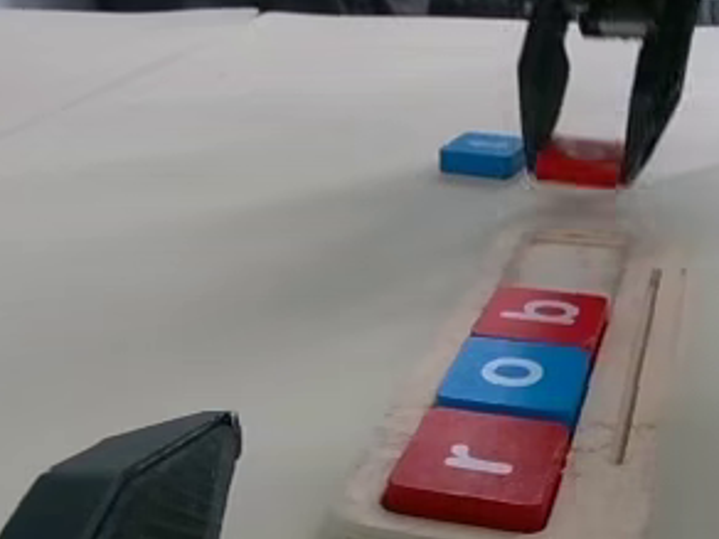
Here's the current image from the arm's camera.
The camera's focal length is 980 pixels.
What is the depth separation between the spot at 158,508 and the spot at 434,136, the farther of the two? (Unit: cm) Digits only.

36.0

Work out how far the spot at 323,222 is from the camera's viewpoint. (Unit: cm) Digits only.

34.2

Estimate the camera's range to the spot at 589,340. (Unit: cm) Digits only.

22.8

